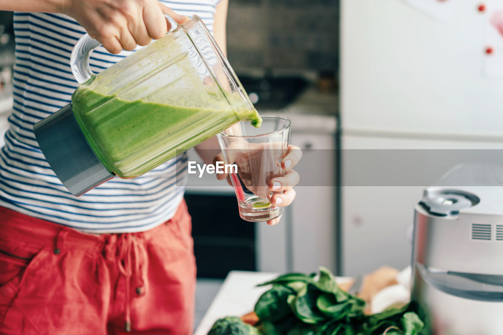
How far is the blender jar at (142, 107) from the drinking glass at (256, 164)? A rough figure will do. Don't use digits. one hundred fifty-three millimetres
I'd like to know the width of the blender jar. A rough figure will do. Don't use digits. one hundred sixty-four millimetres
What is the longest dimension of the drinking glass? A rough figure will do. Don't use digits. one hundred twenty-four millimetres
